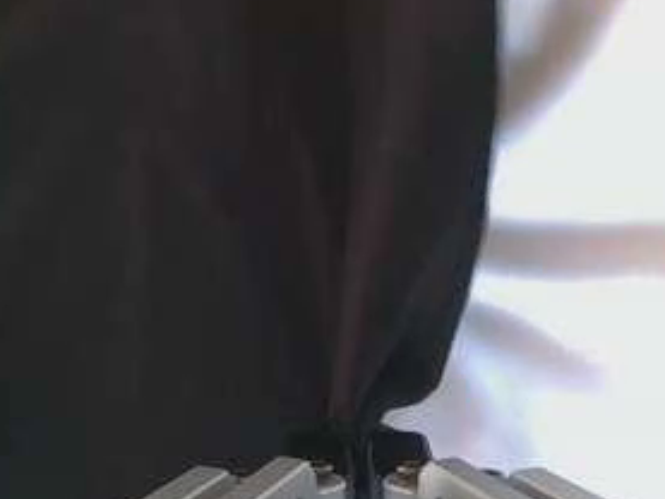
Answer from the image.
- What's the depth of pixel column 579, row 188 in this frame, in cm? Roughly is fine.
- Around 23 cm.
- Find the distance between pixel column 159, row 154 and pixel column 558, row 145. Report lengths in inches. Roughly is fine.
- Around 4 in.
